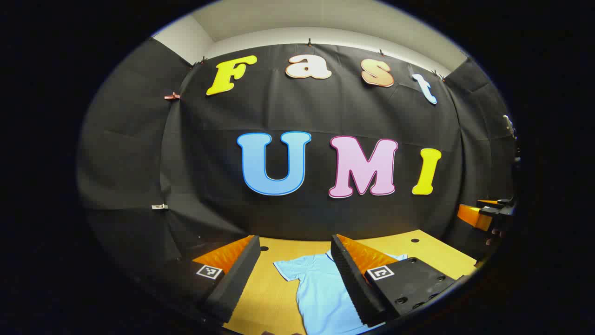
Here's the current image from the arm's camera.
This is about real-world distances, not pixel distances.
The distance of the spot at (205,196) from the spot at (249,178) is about 28.6 cm.
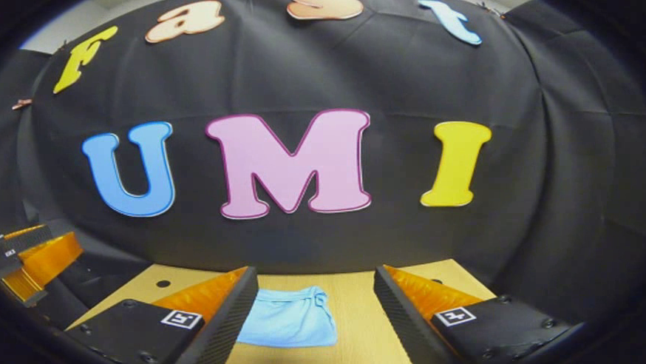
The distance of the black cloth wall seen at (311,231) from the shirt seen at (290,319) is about 29.5 cm.
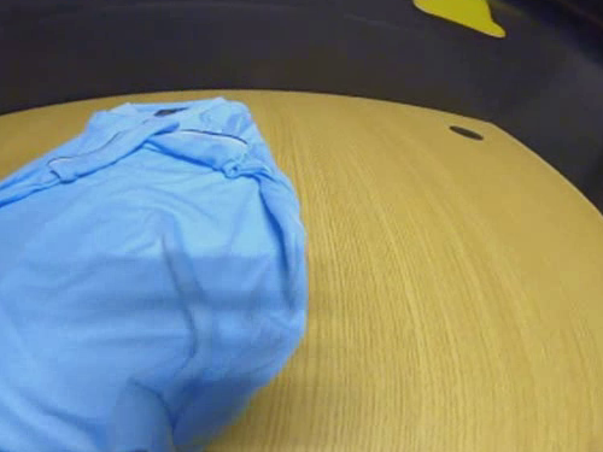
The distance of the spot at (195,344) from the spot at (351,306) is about 10.7 cm.
